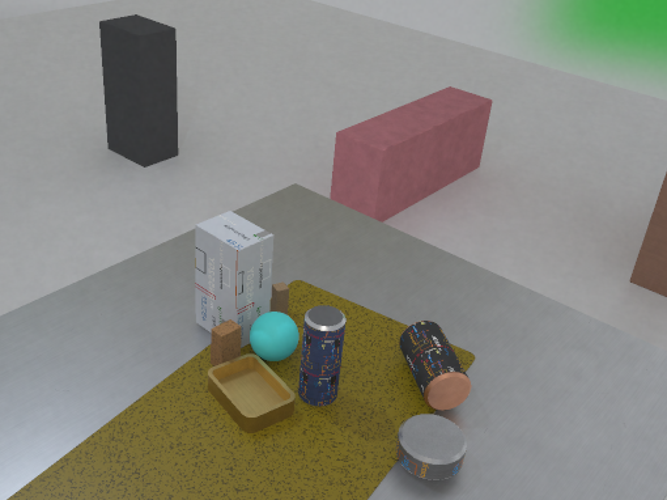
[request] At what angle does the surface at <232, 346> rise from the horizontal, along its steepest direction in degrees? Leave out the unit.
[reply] 90
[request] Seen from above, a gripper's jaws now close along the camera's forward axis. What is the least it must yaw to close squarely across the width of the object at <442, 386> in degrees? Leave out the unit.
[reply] 77
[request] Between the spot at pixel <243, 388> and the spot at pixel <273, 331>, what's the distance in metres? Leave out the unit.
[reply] 0.086
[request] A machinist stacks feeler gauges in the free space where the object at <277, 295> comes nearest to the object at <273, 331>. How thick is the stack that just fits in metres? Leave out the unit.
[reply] 0.055
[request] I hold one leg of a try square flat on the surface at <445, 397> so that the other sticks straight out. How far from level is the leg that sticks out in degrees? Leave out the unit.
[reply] 0
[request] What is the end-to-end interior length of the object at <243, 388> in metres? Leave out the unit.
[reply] 0.100
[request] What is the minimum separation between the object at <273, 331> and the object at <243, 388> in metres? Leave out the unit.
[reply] 0.007
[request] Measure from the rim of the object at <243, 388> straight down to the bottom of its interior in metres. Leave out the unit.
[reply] 0.021
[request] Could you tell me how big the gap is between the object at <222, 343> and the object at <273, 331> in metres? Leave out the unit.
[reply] 0.014
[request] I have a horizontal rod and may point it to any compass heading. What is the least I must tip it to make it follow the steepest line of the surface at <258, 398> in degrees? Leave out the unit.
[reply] 0
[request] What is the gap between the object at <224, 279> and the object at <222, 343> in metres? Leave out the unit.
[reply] 0.011
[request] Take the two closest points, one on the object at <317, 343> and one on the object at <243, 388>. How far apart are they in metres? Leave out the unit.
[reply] 0.016
